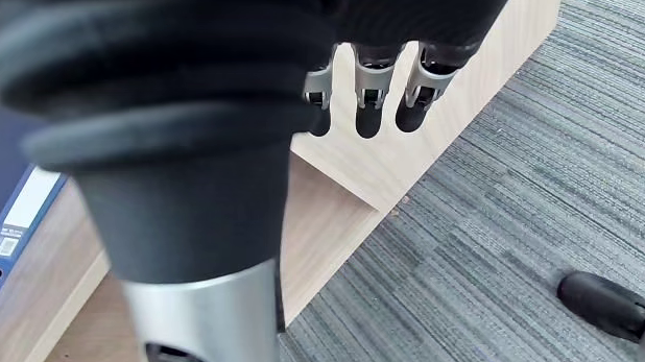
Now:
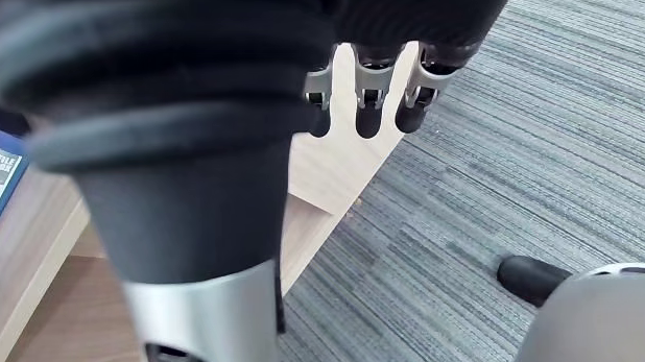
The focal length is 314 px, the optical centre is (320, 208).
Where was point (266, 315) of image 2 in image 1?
on the gripper
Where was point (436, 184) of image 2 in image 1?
[495, 186]
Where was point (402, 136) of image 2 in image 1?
[458, 132]
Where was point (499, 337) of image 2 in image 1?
[553, 357]
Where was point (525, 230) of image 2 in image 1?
[593, 244]
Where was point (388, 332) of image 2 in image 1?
[429, 339]
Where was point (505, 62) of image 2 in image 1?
[582, 58]
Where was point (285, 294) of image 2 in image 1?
[321, 289]
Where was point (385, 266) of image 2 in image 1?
[430, 270]
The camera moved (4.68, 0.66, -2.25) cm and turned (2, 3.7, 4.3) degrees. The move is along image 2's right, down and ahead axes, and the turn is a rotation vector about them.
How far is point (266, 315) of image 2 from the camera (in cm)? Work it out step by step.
Match in image 1: it moves with the camera, so can't triangulate
Depth by eye: about 6.3 cm
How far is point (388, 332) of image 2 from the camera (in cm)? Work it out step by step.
Match in image 1: (429, 339)
Lens distortion: small
Without the rotation = (429, 339) rotated by (-2, -3.7, -4.3) degrees = (418, 341)
Parallax in x = 418 - 388 = 30 px
Pixels from centre = 418 - 320 = 98 px
Depth = (focal length * move right - pixels from centre * move ahead) / parallax = (314 * 4.68 - 98 * (-2.25)) / 30 = (1469.52 - (-220.5)) / 30 = 1690.02 / 30 = 56.3 cm
